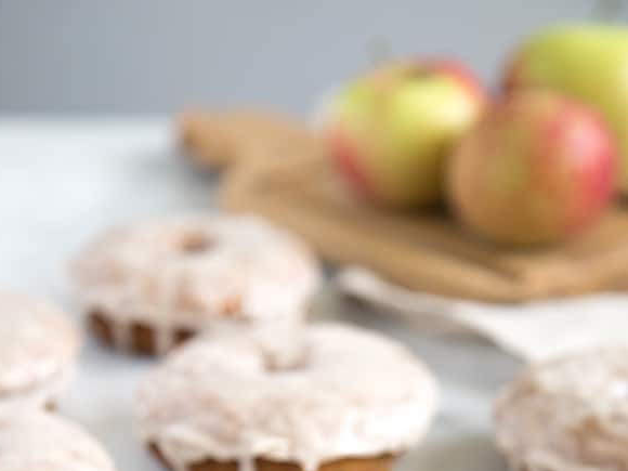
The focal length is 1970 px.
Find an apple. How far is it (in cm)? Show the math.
Position in the image: (533, 170)
Opposite edges: (450, 203), (613, 138)
Apparent span = √((613 − 450)² + (203 − 138)²) = 175 px
Real span ≈ 6.4 cm
Depth = focal length × real span ÷ apparent span = 1970 × 6.4 ÷ 175 = 72.0 cm
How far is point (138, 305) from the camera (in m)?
0.68
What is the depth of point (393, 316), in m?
0.72
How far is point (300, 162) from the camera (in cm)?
83.6
